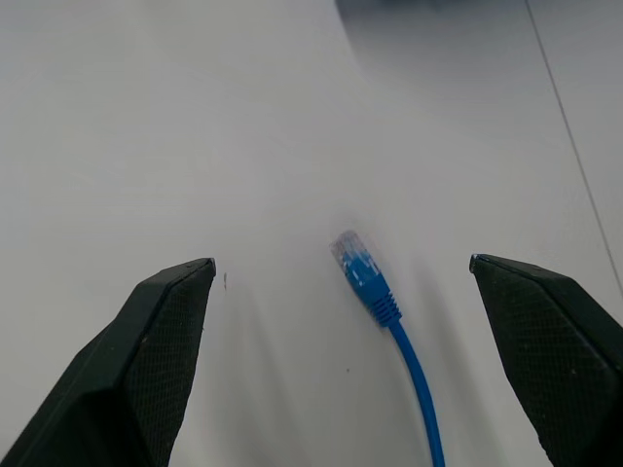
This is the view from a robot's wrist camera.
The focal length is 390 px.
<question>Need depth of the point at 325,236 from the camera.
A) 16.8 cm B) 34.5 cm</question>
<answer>A</answer>
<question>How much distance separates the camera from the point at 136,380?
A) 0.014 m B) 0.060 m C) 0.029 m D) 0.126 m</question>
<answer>B</answer>
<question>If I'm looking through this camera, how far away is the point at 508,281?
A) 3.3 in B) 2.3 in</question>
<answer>A</answer>
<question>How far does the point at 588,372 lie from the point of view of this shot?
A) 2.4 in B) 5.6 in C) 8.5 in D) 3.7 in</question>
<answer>A</answer>
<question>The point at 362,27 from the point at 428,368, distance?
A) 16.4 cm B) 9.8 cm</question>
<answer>A</answer>
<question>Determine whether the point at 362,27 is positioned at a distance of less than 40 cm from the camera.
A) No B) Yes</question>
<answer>B</answer>
